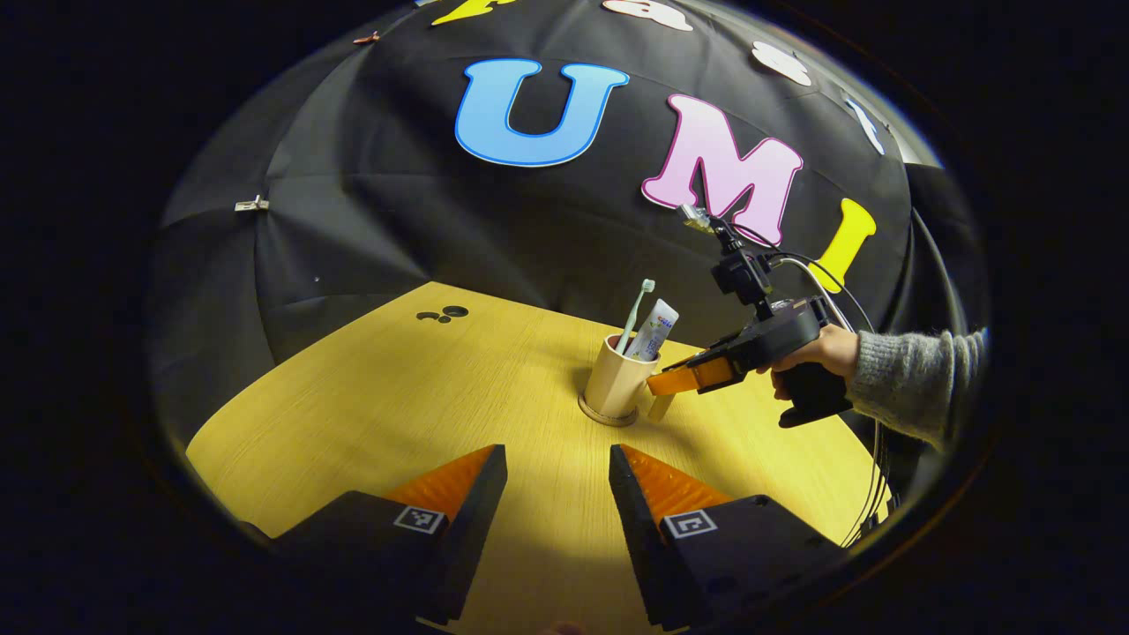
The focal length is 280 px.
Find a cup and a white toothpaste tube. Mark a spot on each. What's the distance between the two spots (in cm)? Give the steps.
Cup: pixel (621, 373), depth ≈ 32.7 cm
White toothpaste tube: pixel (653, 333), depth ≈ 33.0 cm
Difference across the image ≈ 6.7 cm
Depth difference = 33.0 − 32.7 = 0.3 cm
Distance = √(difference across the image² + depth difference²) = √(6.7² + 0.3²) = 6.7 cm
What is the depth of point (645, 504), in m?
0.090
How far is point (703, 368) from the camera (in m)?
0.241
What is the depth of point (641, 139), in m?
0.412
